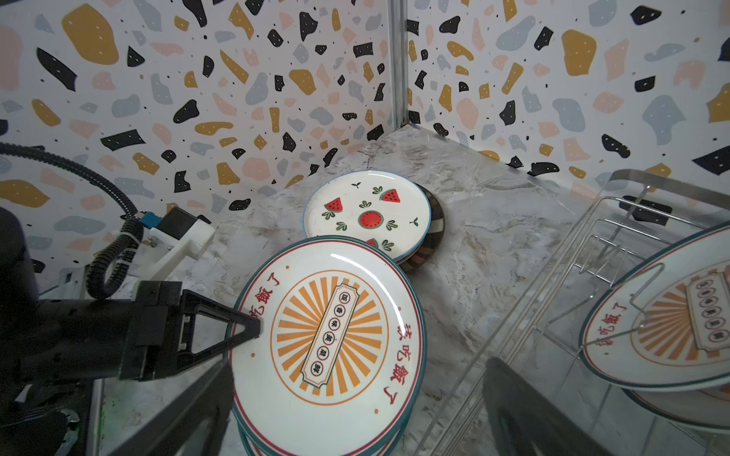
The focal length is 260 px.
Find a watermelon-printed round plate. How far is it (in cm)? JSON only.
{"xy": [371, 206], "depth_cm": 43.7}
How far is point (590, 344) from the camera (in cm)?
25.2
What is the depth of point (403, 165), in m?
0.561
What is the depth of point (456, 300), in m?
0.337
